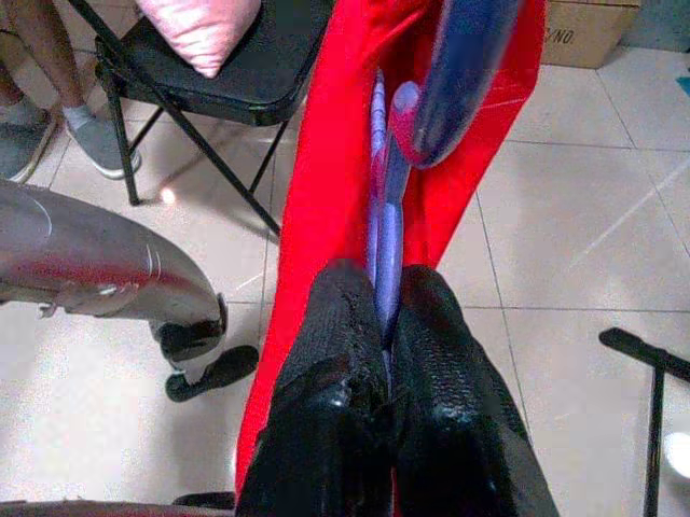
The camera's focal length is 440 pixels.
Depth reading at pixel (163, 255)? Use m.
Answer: 0.457 m
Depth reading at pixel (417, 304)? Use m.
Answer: 0.076 m
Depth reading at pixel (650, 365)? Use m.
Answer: 0.941 m
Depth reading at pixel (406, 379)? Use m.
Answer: 0.065 m
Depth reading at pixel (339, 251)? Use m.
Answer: 0.114 m
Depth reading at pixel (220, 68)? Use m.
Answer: 0.802 m
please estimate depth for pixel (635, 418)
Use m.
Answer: 0.885 m
